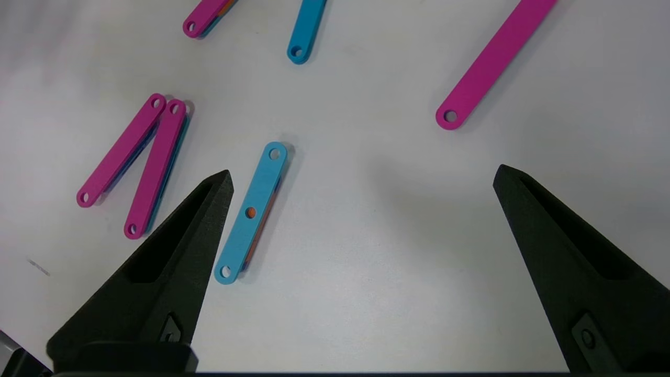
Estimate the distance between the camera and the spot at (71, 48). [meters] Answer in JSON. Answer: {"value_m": 0.357}
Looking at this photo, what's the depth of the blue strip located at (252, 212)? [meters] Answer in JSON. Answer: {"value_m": 0.272}
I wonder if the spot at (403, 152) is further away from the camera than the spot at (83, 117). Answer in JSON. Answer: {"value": false}
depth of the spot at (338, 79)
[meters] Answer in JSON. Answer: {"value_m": 0.275}
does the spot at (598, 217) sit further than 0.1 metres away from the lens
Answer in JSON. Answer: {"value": true}
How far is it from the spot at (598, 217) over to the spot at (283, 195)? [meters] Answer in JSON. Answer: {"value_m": 0.219}
